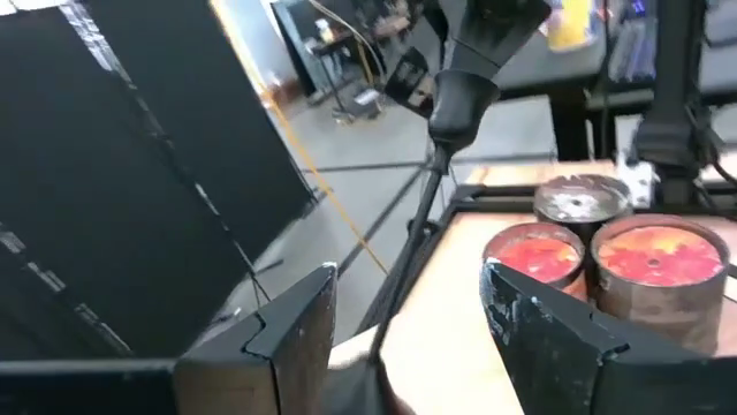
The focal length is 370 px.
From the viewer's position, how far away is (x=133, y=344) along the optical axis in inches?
74.52

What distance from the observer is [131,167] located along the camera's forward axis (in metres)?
1.960

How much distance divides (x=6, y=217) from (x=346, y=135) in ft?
10.830

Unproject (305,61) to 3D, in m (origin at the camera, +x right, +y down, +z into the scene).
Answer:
(-0.895, -2.044, 5.080)

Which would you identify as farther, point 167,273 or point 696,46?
point 167,273

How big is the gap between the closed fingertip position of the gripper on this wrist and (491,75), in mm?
128

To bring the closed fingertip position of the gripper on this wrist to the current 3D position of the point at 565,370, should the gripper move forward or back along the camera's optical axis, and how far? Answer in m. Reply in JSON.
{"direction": "back", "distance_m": 0.042}

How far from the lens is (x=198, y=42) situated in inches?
95.04

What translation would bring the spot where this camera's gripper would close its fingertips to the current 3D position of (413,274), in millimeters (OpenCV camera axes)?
(66, 94, 554)

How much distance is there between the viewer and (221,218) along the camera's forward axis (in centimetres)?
242.9

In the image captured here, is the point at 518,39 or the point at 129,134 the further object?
the point at 129,134

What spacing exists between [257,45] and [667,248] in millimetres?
5364

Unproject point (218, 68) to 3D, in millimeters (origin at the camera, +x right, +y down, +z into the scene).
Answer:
(-1042, -971, 2523)

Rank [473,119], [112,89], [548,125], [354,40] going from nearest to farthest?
1. [473,119]
2. [112,89]
3. [548,125]
4. [354,40]

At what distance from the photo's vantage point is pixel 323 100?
5.422 meters

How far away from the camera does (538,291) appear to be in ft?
0.275

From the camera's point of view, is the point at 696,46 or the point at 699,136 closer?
the point at 696,46

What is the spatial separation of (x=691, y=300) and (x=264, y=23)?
18.483 feet

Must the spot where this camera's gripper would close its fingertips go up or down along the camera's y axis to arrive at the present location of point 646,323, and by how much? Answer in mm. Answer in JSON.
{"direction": "down", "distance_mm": 56}

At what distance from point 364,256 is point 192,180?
1.150 metres

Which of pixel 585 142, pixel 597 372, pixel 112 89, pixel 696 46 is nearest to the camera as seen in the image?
pixel 597 372

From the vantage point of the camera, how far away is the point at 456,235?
0.725 m

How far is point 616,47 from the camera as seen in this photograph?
0.927 meters

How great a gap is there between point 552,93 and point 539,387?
93.2 centimetres

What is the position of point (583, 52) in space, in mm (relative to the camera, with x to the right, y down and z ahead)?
(497, -372, 866)

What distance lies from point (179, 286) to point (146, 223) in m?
0.405

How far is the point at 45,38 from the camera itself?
1701mm
